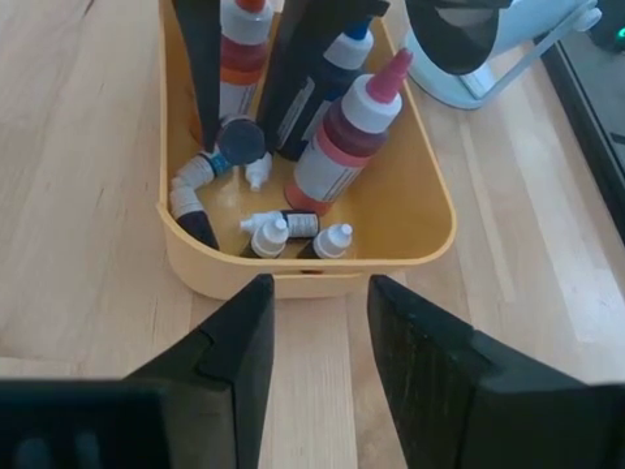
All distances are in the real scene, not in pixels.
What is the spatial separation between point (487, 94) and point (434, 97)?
1.97 inches

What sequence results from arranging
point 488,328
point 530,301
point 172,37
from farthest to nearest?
point 530,301 → point 488,328 → point 172,37

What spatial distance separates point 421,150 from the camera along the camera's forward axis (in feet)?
0.795

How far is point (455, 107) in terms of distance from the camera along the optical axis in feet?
1.361

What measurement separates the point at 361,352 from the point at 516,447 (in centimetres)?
20.7

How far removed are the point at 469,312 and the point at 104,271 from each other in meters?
0.237

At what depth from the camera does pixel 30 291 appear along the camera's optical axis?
19.9 centimetres

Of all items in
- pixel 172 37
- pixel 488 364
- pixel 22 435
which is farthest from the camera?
pixel 172 37

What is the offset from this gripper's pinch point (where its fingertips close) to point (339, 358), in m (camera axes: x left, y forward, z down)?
(-0.013, 0.137, 0.053)

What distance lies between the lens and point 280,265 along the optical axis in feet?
0.576

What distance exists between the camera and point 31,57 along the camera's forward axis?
26.3 cm

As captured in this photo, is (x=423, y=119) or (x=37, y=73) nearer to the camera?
(x=37, y=73)

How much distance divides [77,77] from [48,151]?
2.55 inches

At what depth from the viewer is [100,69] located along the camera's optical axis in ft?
0.919

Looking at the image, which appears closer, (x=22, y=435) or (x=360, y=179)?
(x=22, y=435)

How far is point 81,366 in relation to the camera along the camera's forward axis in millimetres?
192

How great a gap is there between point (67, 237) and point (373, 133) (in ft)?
0.562

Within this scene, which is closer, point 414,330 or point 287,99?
point 414,330

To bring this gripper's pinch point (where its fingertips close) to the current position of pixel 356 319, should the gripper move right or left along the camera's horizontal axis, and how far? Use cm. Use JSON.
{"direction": "right", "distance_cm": 2.4}

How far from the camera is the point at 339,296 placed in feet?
0.876

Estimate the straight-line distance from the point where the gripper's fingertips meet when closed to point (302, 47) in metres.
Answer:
0.126

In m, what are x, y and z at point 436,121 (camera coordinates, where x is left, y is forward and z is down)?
(-0.112, 0.395, -0.102)

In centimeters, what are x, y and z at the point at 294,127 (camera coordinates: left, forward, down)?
(1.2, 27.4, -6.9)

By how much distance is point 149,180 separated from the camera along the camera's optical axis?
10.00 inches

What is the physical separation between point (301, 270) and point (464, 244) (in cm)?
18.8

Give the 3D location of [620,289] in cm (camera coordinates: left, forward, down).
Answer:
(-26.0, 37.6, 4.7)

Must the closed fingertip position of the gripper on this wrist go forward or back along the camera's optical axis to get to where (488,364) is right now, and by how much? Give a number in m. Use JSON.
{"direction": "back", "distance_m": 0.044}
